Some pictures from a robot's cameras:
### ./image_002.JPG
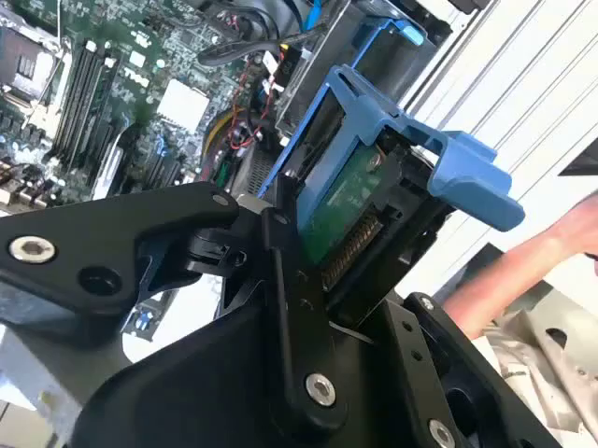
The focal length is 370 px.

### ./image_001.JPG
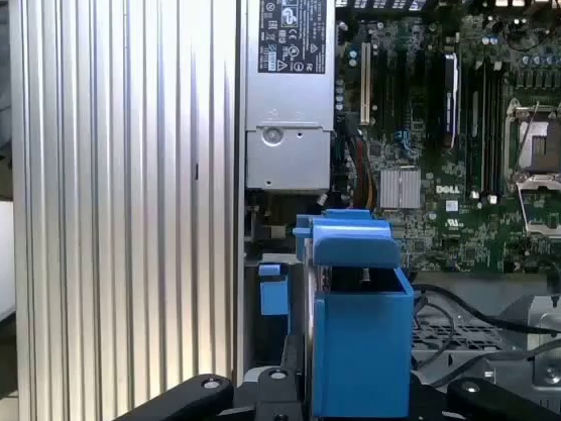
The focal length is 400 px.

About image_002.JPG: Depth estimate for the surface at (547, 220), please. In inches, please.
About 23.8 inches

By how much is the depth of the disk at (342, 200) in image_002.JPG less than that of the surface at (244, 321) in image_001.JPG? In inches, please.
7.6 inches

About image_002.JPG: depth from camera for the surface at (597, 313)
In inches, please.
About 31.1 inches

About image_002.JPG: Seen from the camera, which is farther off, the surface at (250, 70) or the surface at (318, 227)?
The surface at (250, 70)

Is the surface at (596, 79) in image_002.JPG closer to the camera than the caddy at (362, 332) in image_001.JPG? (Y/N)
N

